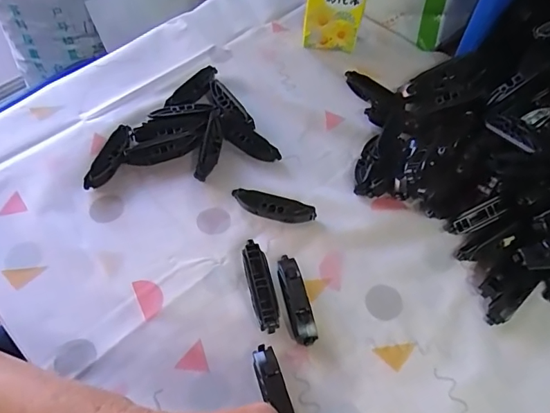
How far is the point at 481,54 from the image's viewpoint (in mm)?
497

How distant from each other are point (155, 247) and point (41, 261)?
0.098m

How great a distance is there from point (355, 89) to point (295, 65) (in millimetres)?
86

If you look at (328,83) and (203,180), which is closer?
(203,180)

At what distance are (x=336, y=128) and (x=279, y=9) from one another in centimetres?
20.8

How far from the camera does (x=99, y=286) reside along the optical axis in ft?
1.280

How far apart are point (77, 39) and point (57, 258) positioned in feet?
2.388

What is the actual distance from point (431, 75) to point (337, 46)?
12.2 centimetres

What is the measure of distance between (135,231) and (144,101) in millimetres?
163

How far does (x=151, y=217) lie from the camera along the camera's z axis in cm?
42.6

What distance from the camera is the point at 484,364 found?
0.370 m

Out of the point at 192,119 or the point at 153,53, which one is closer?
the point at 192,119

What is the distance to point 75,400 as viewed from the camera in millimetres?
237

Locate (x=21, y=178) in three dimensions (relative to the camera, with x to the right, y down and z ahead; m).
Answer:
(-0.247, -0.027, 0.439)

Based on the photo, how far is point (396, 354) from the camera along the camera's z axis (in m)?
0.375

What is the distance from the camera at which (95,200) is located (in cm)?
43.5

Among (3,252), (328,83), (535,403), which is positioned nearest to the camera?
(535,403)

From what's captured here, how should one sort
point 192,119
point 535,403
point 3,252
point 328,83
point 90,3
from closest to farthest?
point 535,403
point 3,252
point 192,119
point 328,83
point 90,3

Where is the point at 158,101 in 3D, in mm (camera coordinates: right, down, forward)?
(-129, -116, 500)

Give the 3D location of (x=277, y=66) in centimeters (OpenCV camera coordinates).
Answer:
(0.3, -17.1, 55.3)

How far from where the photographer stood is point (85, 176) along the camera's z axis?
43.5cm

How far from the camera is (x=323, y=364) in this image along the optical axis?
36.7cm

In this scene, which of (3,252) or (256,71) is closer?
(3,252)
